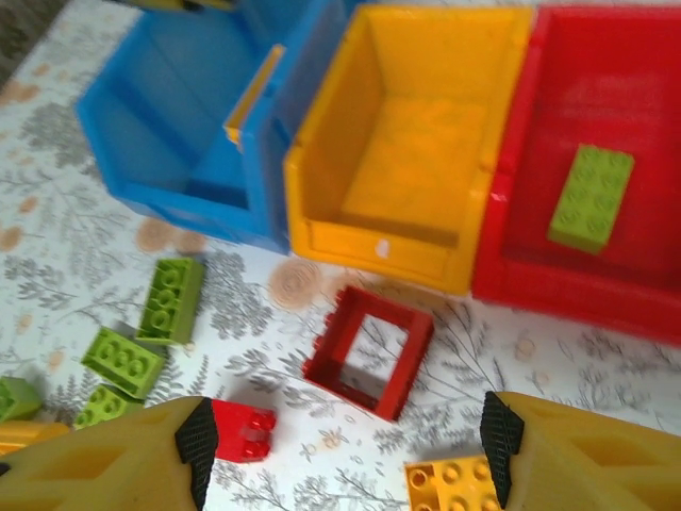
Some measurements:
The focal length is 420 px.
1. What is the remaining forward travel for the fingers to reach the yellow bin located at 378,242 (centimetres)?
16.5
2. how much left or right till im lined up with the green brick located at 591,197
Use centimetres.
right 15.2
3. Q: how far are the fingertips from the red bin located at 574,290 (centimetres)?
17.3
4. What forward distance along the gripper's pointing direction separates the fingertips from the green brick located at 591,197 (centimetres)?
17.4
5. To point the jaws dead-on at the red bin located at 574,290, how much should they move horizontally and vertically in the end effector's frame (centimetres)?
right 12.1, down 3.6
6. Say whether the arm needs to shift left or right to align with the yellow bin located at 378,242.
right
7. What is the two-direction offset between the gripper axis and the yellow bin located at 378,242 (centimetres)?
right 2.1, down 2.9
